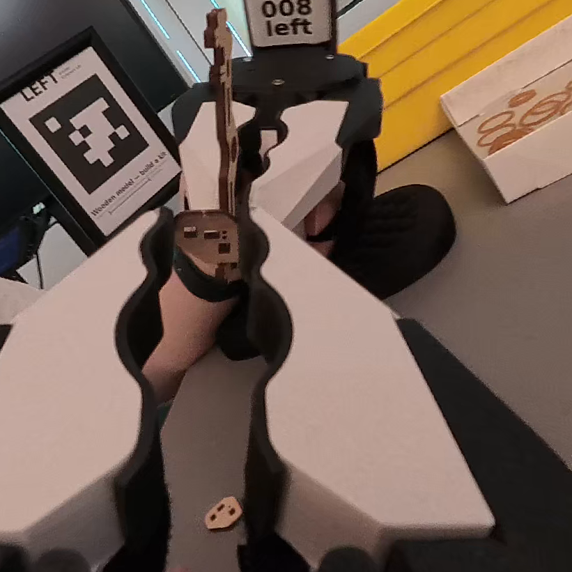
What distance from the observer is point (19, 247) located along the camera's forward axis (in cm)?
168.3

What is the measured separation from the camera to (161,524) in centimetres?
27.5

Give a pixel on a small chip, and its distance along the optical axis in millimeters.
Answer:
(221, 514), 274 millimeters

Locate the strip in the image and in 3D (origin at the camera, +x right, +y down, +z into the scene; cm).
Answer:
[222, 123], at (-1.8, -4.3, 14.4)

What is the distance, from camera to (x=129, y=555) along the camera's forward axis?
0.235m

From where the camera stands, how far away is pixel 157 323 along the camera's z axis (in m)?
0.108

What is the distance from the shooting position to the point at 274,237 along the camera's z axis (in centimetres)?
11.8

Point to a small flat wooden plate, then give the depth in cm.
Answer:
[207,240], 15.7 cm

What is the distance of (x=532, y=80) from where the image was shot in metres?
0.494

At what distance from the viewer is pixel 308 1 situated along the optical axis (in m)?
0.262

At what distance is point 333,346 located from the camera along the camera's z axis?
9.2 centimetres
